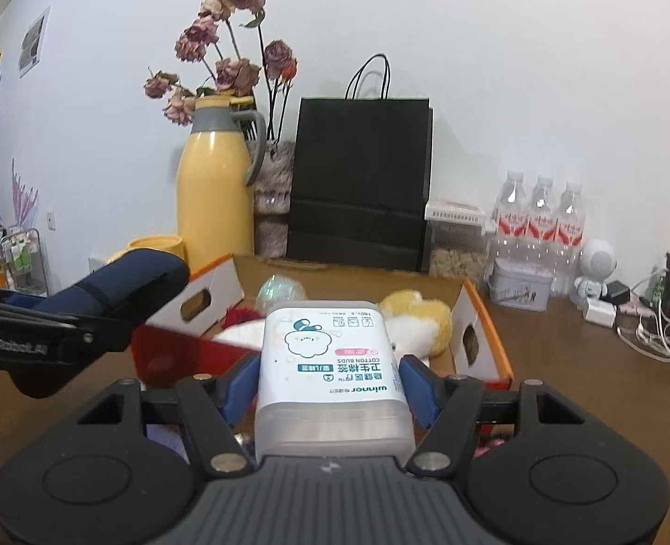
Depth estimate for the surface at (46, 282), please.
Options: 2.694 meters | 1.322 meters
1.322 meters
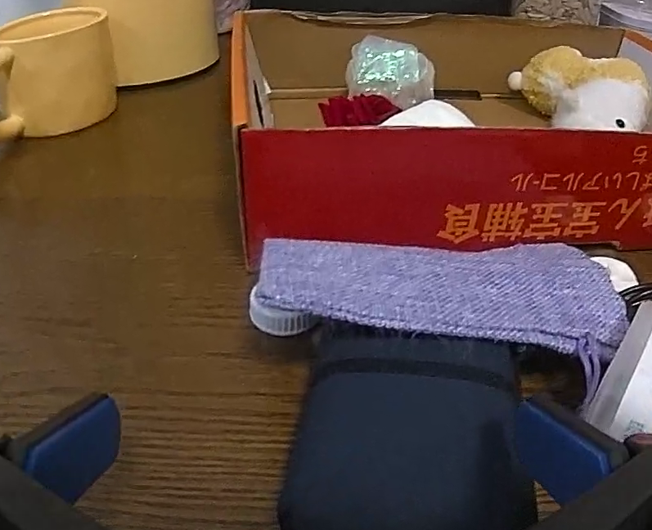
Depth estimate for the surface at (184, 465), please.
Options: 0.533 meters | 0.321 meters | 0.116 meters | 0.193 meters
0.193 meters
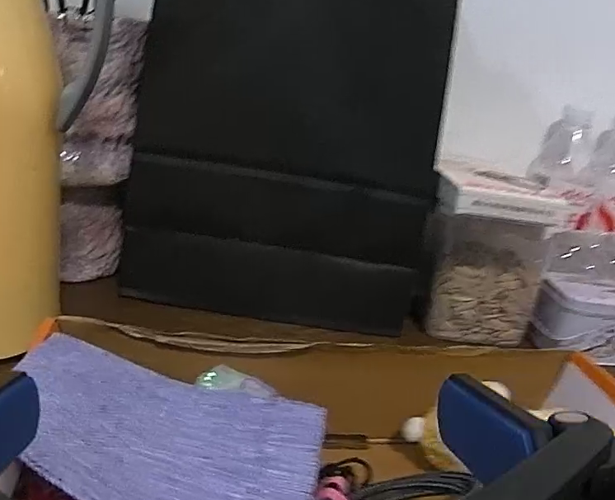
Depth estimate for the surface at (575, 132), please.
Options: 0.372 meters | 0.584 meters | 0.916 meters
0.584 meters
